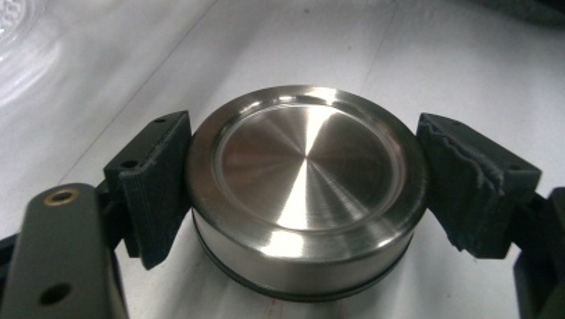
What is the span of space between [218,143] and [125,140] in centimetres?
5.5

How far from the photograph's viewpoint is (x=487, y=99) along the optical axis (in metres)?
0.148

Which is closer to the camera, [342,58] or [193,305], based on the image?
[193,305]

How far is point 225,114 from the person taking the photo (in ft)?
0.338

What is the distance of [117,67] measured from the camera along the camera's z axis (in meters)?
0.144

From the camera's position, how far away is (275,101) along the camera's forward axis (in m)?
0.108

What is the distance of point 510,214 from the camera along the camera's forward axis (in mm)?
71

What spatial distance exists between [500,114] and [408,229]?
0.345 ft

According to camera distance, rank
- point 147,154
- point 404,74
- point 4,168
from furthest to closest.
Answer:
point 404,74 > point 4,168 > point 147,154

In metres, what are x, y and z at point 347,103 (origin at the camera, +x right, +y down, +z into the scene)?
(0.023, -0.020, 0.107)

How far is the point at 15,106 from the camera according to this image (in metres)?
0.132

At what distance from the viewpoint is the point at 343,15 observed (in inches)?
6.61

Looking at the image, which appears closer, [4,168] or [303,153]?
[303,153]

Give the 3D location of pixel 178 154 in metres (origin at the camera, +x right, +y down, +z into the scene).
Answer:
(-0.031, -0.001, 0.091)

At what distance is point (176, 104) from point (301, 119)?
6.4cm

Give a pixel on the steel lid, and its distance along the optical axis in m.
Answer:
[306,192], 0.087 m

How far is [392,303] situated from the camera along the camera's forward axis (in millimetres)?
105

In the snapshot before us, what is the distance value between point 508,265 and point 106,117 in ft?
0.572
